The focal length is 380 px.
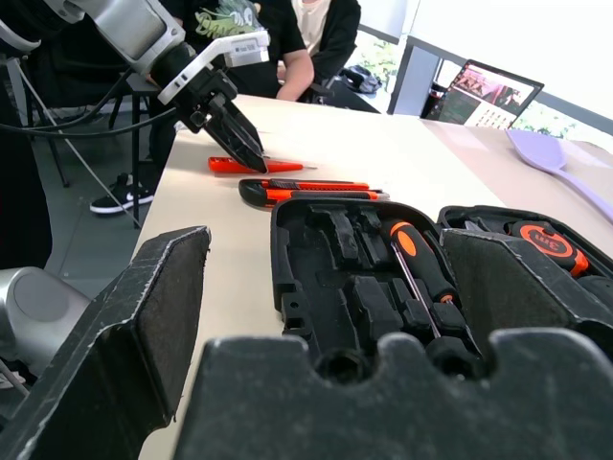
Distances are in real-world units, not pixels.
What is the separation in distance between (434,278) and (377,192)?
147 millimetres

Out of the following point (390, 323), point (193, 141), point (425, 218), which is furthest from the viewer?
point (193, 141)

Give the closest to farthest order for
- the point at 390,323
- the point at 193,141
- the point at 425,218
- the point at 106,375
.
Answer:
the point at 106,375 < the point at 390,323 < the point at 425,218 < the point at 193,141

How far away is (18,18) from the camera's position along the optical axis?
0.307 m

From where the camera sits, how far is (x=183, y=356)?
7.5 centimetres

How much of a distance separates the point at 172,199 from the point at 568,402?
1.078 ft

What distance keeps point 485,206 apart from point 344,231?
15.6cm

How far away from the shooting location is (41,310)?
13.60 inches

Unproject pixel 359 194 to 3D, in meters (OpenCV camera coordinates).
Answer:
(0.055, -0.033, 0.367)

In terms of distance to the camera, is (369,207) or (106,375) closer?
(106,375)

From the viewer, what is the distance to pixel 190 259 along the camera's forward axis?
0.279 ft

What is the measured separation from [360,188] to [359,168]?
0.065 m

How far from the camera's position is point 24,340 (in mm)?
321

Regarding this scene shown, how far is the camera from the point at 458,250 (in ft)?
0.314

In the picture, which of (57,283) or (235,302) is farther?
(57,283)

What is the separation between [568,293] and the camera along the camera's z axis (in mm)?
61

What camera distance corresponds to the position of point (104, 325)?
5.7 centimetres

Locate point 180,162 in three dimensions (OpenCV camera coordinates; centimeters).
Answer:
(-12.5, -6.8, 39.0)

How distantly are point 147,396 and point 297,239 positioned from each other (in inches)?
9.29

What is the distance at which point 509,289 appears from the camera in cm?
7.2

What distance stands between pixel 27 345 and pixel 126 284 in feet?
1.128

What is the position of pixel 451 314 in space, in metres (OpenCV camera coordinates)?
(0.094, 0.054, 0.239)

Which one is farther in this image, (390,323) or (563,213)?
(563,213)
